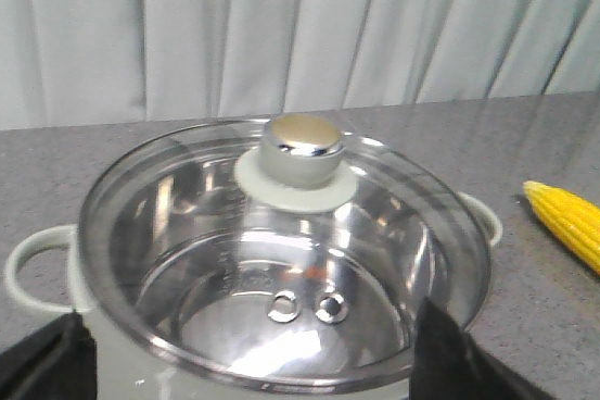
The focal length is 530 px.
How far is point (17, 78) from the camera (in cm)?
59.5
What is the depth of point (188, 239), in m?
0.388
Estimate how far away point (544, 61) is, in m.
0.857
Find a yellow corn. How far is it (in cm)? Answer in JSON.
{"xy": [575, 220], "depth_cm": 53.9}
